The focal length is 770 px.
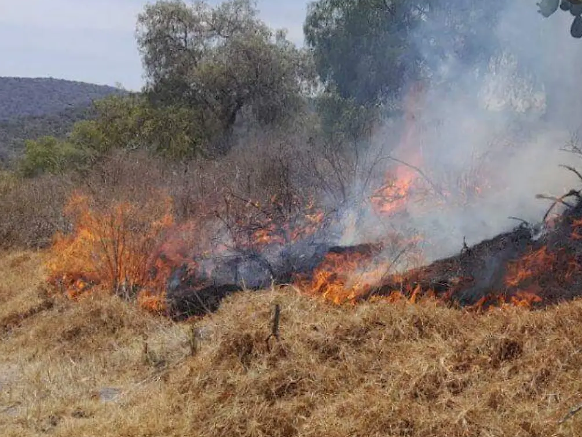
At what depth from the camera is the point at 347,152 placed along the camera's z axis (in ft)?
54.6

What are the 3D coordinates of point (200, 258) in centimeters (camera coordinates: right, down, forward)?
(-147, 65, 1273)

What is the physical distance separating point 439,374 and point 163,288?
6.96m

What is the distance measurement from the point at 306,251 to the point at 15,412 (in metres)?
4.87

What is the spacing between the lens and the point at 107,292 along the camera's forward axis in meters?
12.1

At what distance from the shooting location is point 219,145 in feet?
87.6

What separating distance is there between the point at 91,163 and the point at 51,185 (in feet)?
4.76

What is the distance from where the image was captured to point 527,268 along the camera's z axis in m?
8.43

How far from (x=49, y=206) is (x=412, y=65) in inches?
404

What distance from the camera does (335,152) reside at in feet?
49.9

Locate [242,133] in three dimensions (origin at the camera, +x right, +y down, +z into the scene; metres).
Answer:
(-1.67, -2.99, 27.14)

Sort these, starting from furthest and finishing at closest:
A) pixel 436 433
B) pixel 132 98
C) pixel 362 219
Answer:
pixel 132 98 > pixel 362 219 > pixel 436 433

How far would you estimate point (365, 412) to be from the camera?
5655 mm

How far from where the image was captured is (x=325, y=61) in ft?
77.5

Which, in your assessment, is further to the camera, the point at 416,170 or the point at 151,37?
the point at 151,37

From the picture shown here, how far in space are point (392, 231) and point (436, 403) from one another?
18.8 ft

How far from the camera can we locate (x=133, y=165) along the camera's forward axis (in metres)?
15.4

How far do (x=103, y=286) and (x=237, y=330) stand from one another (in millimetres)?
5559

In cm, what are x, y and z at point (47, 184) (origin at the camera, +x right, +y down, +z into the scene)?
(-667, -95, 2154)

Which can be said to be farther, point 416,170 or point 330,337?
point 416,170

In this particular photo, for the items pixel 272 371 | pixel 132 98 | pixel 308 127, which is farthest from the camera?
pixel 132 98

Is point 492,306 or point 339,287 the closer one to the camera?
point 492,306

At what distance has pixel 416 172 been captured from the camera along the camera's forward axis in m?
14.0
